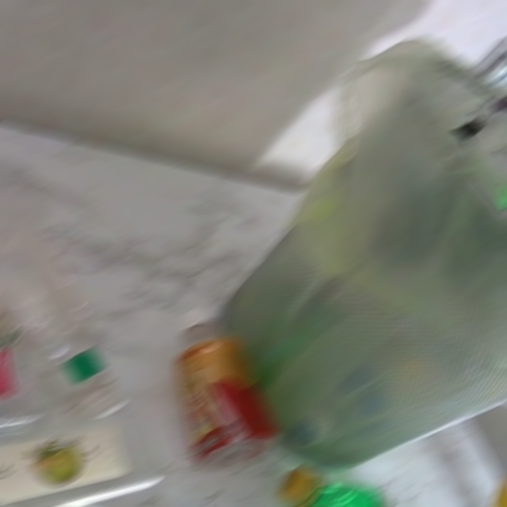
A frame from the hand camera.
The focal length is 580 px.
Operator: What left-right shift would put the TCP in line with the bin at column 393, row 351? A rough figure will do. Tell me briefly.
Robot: Roughly 13 centimeters right.
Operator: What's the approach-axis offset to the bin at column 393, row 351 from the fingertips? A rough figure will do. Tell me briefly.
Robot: 28 centimeters from the fingertips.
